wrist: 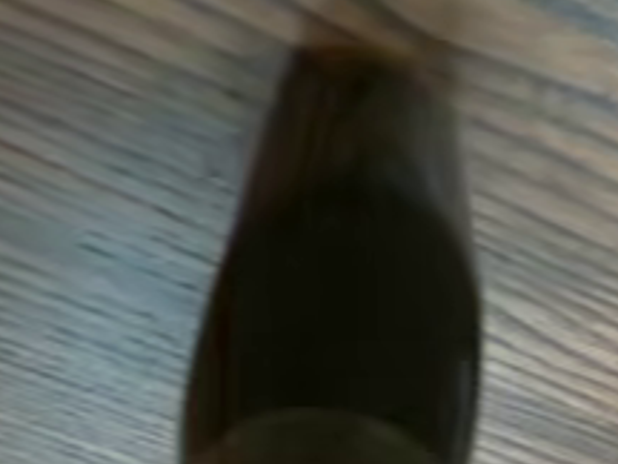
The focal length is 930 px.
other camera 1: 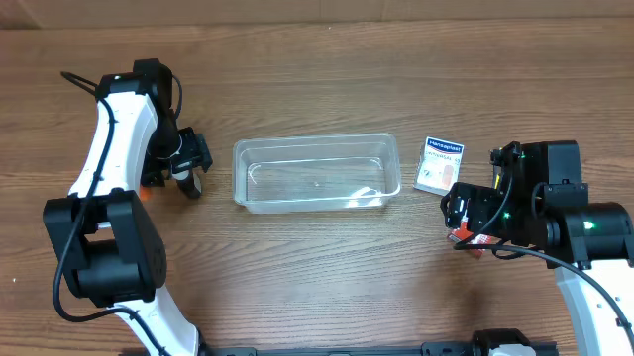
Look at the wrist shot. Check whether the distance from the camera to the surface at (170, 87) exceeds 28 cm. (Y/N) N.
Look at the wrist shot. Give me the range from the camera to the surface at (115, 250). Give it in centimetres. 17.2 cm.
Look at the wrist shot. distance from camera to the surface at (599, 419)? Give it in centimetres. 18.1 cm.
